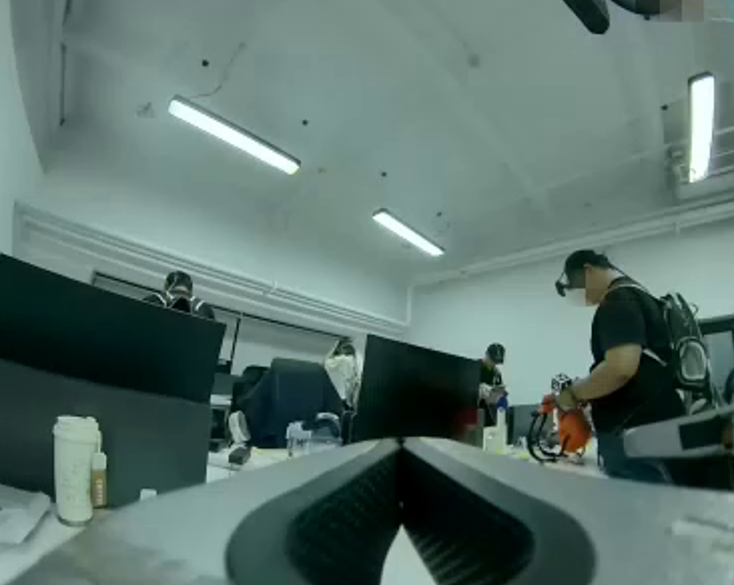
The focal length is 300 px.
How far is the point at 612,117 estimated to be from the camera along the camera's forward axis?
6.697 ft

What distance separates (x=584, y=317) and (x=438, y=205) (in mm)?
2244

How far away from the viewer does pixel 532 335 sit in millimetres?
3332

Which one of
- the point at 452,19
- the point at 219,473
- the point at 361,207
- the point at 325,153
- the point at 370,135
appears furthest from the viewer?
the point at 361,207

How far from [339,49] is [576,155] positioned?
2518mm

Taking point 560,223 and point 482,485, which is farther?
point 560,223

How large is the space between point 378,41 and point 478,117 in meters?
1.119

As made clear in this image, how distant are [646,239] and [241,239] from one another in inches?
189.91

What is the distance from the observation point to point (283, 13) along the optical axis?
5.708 feet

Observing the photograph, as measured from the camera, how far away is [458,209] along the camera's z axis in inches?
147.42

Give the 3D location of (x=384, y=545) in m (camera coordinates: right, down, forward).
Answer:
(0.005, 0.091, 0.090)

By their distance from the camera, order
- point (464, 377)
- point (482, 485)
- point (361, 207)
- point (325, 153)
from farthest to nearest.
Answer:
point (361, 207)
point (325, 153)
point (464, 377)
point (482, 485)

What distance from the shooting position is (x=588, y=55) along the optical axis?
161.0 centimetres

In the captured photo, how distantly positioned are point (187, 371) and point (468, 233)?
13.381 feet

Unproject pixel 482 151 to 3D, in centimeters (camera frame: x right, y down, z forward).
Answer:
(117.7, -146.4, 280.4)

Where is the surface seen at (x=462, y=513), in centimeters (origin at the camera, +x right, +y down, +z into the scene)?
(2.5, 6.2, 7.1)

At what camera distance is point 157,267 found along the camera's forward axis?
292.0cm

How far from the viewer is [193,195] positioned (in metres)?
3.287

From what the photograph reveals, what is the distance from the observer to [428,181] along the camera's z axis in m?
3.357

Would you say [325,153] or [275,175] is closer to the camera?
[325,153]

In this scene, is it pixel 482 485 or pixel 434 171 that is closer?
pixel 482 485

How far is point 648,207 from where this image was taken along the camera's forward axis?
270.3 centimetres

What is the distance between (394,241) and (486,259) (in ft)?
4.767
